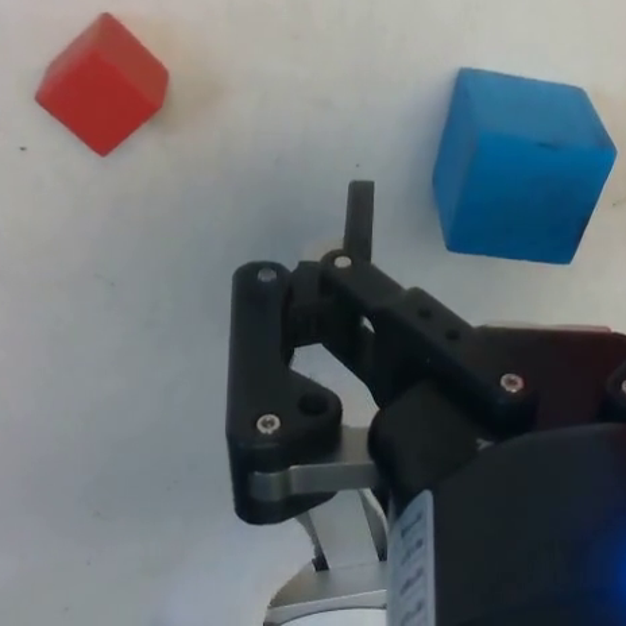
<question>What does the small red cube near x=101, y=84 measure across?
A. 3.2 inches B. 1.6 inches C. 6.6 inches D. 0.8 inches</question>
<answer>B. 1.6 inches</answer>
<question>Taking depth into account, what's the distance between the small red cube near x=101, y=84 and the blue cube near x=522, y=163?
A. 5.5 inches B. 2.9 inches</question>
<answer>A. 5.5 inches</answer>
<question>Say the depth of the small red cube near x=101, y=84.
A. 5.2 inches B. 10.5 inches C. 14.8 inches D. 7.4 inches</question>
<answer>B. 10.5 inches</answer>
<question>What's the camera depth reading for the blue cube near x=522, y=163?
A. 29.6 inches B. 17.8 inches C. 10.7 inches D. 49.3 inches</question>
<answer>C. 10.7 inches</answer>
